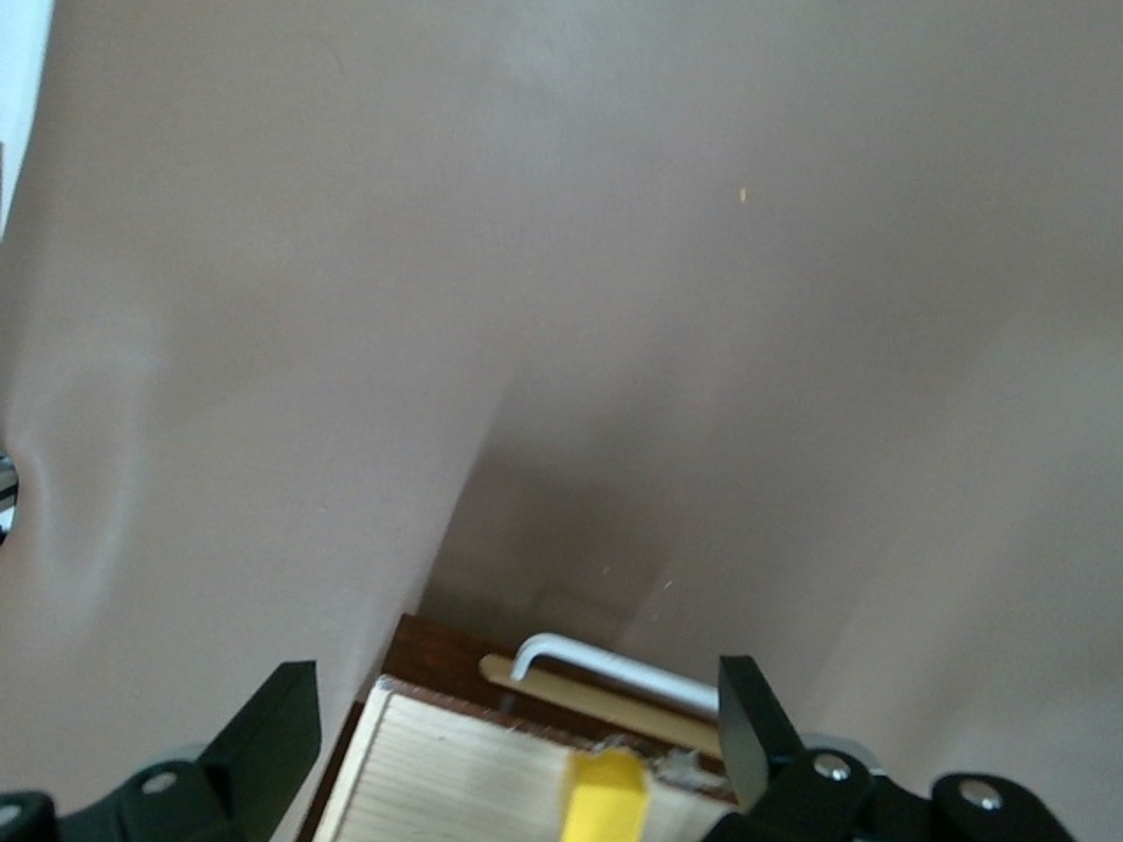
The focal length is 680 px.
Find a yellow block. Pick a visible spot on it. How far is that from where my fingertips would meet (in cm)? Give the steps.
Where the fingertips would meet: at (521, 671), depth: about 16.4 cm
Yellow block: at (606, 784), depth: about 43.1 cm
Forward = object depth - fingertip depth = 43.1 - 16.4 = 26.7 cm
Right of the fingertips: about 3.7 cm
Down from the fingertips: about 17.1 cm
Straight-line distance = sqrt(forward^2 + right^2 + down^2) = sqrt(26.7^2 + 3.7^2 + 17.1^2) = 31.9 cm
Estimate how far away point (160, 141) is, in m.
0.474
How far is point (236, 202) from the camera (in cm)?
48.8
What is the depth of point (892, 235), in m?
0.505
